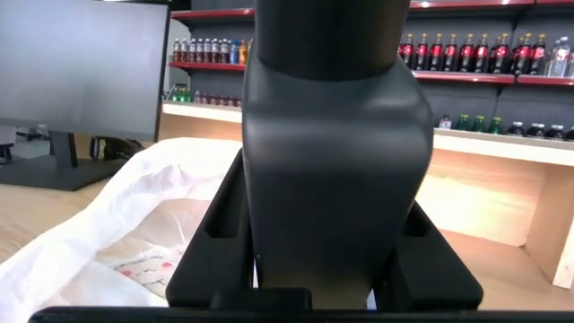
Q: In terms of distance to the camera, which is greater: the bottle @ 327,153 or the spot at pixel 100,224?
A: Depth comparison of the bottle @ 327,153 and the spot at pixel 100,224: the farther is the spot at pixel 100,224.
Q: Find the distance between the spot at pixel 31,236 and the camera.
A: The depth of the spot at pixel 31,236 is 16.7 inches.
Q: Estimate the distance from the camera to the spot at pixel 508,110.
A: Looking through the camera, the spot at pixel 508,110 is about 66.9 inches away.
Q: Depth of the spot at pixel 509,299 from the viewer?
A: The depth at the spot at pixel 509,299 is 14.4 inches.
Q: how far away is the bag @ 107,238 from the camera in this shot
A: The bag @ 107,238 lies at roughly 15.4 inches from the camera.
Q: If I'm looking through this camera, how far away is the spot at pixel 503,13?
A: From where the picture was taken, the spot at pixel 503,13 is about 62.3 inches away.
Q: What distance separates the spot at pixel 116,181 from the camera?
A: The z-distance from the camera to the spot at pixel 116,181 is 16.3 inches.
